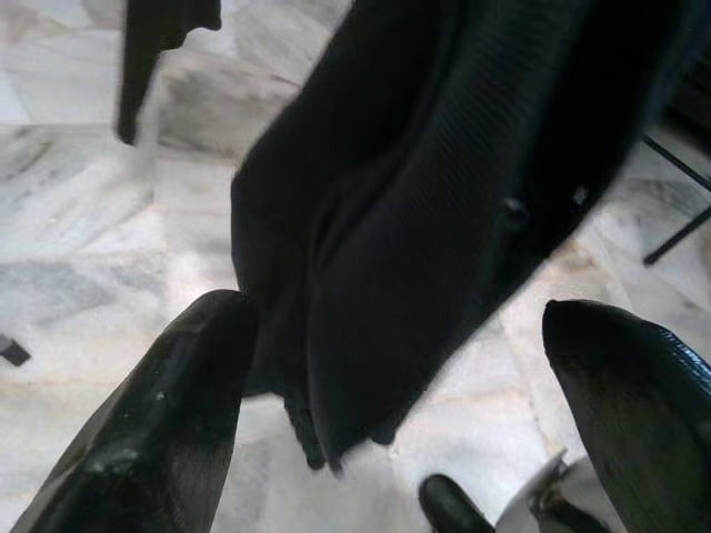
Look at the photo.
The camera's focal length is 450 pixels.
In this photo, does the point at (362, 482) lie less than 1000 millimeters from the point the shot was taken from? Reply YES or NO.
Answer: YES.
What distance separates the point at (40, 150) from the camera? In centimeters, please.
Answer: 84.5
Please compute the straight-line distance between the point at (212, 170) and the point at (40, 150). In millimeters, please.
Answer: 315
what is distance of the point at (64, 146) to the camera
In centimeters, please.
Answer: 85.7
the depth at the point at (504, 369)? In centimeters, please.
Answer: 80.5
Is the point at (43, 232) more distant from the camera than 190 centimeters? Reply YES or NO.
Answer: NO.
